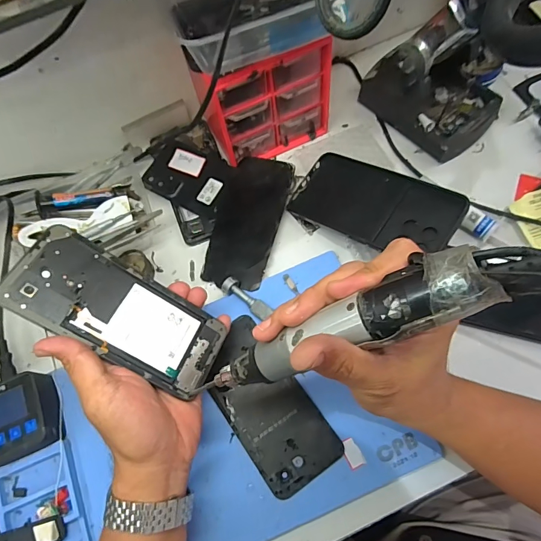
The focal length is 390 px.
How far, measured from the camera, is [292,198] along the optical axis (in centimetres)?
44.5

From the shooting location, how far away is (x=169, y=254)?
444mm

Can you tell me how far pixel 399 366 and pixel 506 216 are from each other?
0.278m

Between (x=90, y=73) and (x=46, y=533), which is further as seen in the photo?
(x=90, y=73)

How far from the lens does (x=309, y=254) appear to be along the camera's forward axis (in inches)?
16.80

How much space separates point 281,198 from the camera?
1.449 ft

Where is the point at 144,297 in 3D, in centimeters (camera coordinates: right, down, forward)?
(-10.5, 2.3, 33.0)

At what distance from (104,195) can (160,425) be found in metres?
0.279

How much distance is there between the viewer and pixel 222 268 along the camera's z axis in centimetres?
41.9

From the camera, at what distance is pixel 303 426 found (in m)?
0.347

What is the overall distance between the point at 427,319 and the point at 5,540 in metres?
0.388

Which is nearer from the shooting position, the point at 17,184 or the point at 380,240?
the point at 380,240

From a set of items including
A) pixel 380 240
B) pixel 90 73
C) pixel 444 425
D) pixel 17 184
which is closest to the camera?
pixel 444 425

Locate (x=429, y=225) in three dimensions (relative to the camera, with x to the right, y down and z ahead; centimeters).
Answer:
(15.0, -4.1, 37.5)

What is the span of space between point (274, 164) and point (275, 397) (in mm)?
256

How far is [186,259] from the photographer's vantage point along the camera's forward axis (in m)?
0.440

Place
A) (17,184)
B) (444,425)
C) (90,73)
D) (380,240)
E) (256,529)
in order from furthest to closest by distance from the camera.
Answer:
(17,184), (90,73), (380,240), (256,529), (444,425)

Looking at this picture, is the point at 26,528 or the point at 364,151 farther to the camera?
the point at 364,151

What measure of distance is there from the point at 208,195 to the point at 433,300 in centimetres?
32.0

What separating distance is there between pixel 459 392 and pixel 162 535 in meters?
0.235

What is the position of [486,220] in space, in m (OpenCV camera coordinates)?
(0.217, -0.050, 0.400)

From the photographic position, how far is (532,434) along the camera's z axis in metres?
0.274

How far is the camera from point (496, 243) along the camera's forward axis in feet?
1.310
